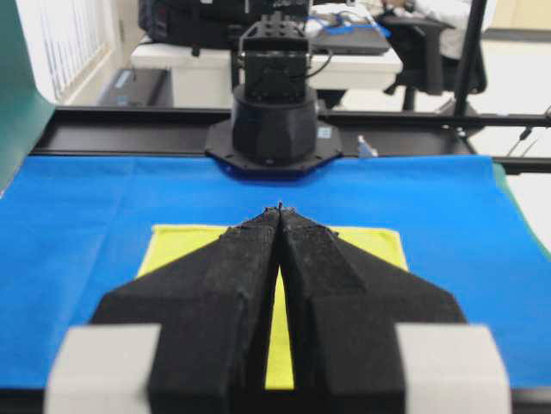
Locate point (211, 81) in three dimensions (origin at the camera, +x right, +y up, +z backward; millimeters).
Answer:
(-132, 297, -1335)

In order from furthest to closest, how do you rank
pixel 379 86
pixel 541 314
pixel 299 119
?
pixel 379 86, pixel 299 119, pixel 541 314

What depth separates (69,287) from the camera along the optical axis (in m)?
0.538

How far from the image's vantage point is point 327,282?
9.2 cm

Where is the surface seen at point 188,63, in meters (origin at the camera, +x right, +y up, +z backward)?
(-0.184, 0.336, -1.315)

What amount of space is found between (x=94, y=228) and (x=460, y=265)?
407 millimetres

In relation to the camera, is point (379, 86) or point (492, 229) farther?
point (379, 86)

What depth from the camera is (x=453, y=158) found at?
0.751m

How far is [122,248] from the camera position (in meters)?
0.592

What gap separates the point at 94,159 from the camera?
29.35 inches

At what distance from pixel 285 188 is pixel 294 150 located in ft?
0.168

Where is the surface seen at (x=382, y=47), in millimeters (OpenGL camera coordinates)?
(279, 371, -1306)

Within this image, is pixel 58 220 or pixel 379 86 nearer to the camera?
pixel 58 220

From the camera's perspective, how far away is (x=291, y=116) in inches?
26.77

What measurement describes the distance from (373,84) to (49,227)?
91.3 centimetres

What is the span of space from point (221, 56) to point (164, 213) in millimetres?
751

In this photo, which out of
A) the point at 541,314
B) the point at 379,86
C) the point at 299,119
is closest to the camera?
the point at 541,314

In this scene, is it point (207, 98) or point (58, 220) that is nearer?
point (58, 220)

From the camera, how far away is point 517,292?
55.4cm

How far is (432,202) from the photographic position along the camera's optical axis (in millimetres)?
688

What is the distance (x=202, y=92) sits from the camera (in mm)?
1352

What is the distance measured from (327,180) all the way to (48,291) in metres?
0.369

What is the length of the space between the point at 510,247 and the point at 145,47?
3.446 ft
